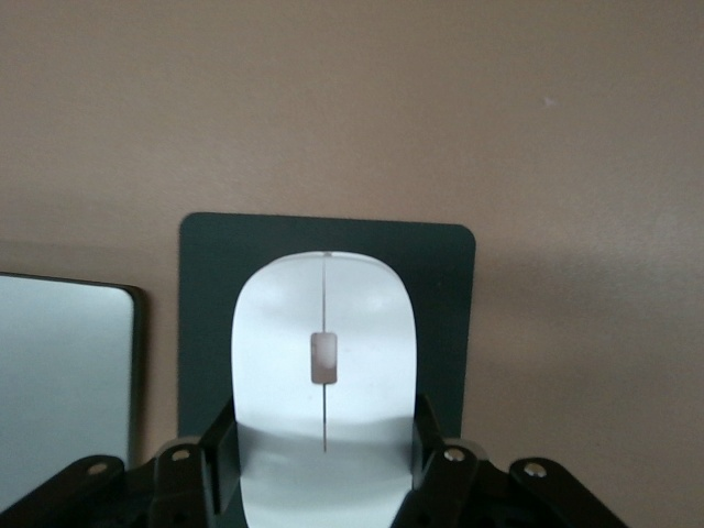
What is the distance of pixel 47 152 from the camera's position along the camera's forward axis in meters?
0.236

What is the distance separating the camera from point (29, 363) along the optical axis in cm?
23.5

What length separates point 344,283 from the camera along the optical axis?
0.402ft

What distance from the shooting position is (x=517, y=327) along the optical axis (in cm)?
23.6

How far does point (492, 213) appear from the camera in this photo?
231mm

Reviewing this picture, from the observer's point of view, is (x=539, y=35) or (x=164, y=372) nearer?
(x=539, y=35)

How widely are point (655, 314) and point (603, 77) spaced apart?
0.131 meters

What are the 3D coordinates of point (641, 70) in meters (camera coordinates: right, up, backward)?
(0.150, 0.104, -0.222)

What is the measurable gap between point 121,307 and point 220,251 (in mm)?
61

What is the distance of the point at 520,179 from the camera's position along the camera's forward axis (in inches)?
9.02

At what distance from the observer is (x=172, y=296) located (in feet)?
0.789

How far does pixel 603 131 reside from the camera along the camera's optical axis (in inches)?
8.87

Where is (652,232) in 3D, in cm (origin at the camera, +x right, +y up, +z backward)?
(16.1, 2.0, -22.9)

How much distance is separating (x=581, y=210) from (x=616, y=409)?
0.114 meters

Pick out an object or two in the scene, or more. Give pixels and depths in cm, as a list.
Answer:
- white mouse (322, 352): 12.4 cm

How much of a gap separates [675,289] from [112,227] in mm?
314
